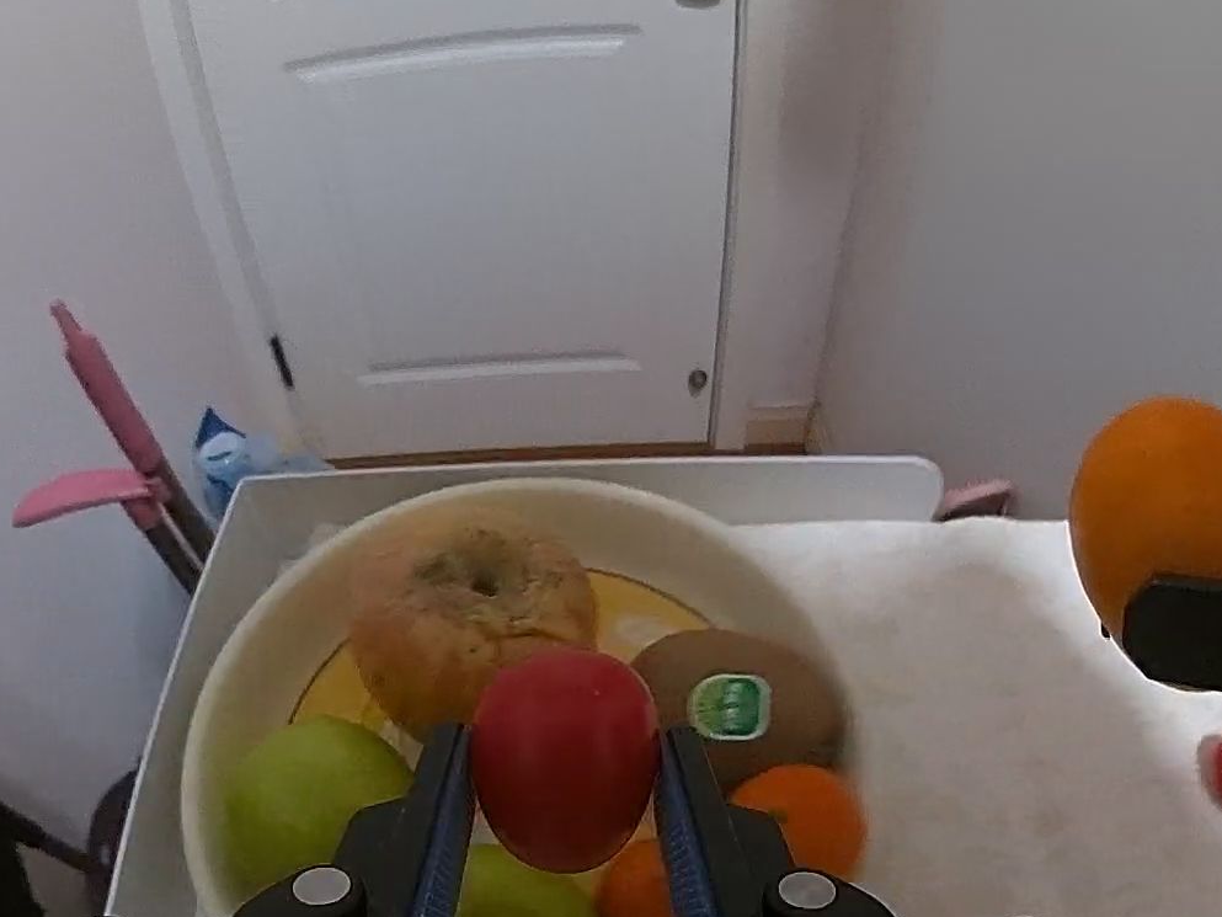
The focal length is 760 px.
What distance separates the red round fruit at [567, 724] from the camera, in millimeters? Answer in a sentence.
The distance between the camera and the red round fruit at [567, 724] comes out to 106 mm.
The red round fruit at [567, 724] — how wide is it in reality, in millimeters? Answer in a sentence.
From the image, the width of the red round fruit at [567, 724] is estimated at 28 mm.
